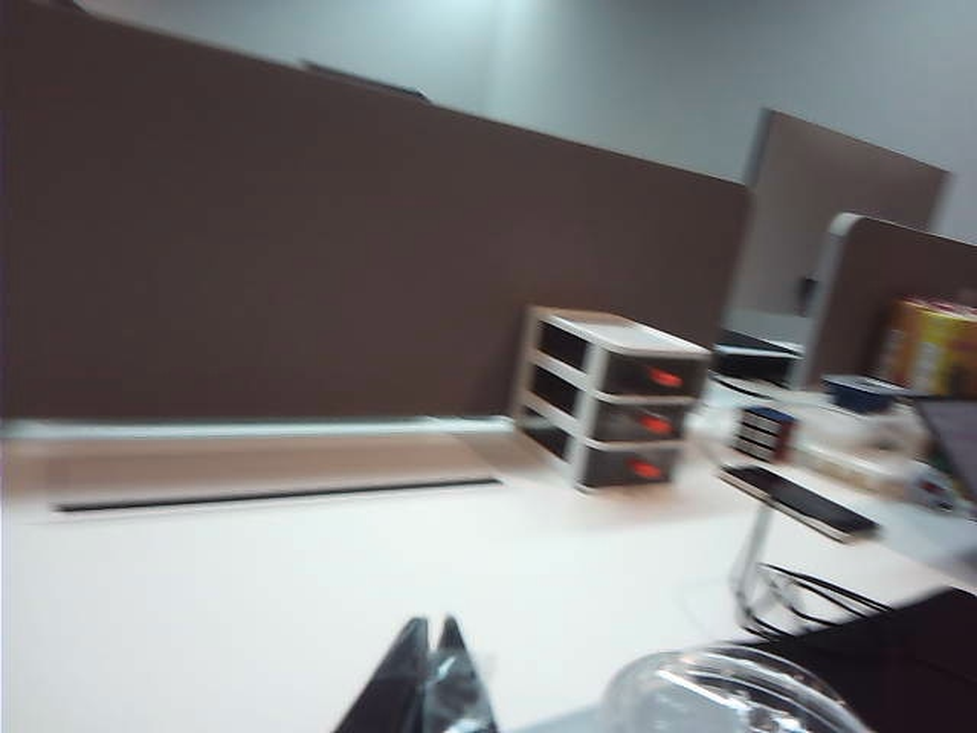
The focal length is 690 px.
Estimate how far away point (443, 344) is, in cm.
74.5
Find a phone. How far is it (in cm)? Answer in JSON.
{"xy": [809, 507], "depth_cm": 75.4}
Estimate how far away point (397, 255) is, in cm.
68.4
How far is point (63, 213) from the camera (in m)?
0.54
